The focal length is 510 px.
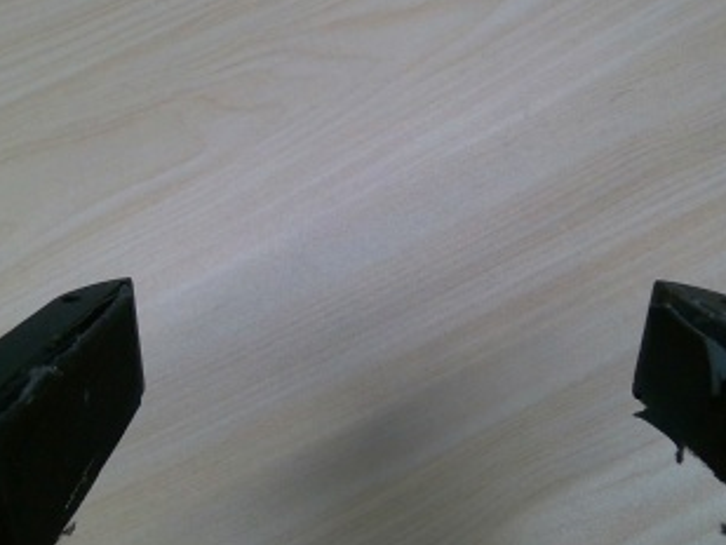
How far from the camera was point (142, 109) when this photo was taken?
188mm

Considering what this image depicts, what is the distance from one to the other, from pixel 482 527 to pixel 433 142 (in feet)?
0.39

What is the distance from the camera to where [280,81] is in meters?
0.19

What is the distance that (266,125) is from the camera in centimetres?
18.2

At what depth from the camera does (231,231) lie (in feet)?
0.56

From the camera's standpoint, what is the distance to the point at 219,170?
17.8 cm

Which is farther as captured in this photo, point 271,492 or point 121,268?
point 121,268

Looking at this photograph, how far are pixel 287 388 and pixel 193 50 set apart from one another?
0.446ft

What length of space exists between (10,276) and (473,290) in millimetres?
156

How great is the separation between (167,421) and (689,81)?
8.01 inches

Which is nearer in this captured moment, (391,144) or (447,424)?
(447,424)

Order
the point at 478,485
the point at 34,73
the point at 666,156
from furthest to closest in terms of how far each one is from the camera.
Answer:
the point at 34,73
the point at 666,156
the point at 478,485

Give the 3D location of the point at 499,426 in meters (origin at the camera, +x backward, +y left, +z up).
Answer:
(-0.146, -0.038, -0.043)

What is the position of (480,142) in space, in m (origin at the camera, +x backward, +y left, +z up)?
(-0.174, -0.040, 0.044)

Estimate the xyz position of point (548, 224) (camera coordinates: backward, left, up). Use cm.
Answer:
(-16.3, -5.8, 1.5)

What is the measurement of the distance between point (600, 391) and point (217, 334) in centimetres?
11.5

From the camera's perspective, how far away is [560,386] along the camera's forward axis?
14.8 centimetres

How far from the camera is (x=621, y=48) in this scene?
0.18 m

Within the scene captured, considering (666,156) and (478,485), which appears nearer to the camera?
(478,485)

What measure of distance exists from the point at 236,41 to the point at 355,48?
4.7 centimetres

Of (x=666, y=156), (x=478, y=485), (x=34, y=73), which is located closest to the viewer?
(x=478, y=485)

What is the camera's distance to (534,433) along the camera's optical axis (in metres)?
0.14

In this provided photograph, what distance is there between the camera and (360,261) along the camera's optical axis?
0.16 m
